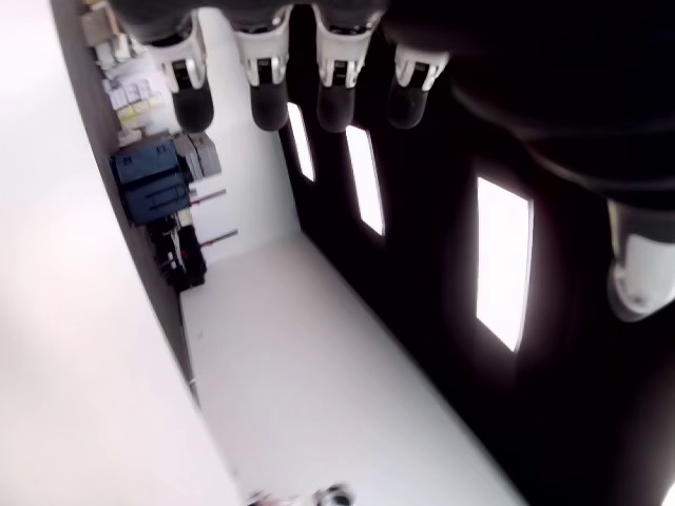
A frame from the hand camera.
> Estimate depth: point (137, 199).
4.47 meters
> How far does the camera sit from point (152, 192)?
4.51 meters
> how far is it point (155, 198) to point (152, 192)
0.09 meters
